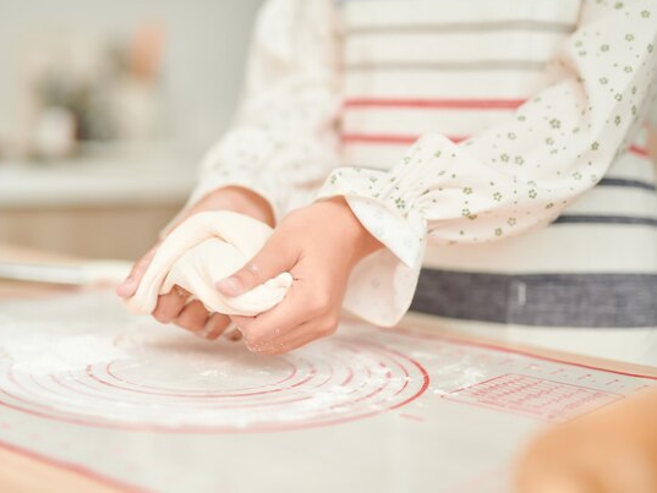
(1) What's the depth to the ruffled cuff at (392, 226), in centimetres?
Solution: 90.6 centimetres
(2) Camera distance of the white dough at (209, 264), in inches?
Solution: 34.5 inches
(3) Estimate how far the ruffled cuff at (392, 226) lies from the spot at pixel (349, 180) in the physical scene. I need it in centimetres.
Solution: 4.3 centimetres
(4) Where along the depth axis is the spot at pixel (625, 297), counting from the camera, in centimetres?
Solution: 104.6 centimetres
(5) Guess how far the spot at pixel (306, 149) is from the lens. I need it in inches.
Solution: 44.0 inches
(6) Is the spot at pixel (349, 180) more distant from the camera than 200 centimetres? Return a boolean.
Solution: False
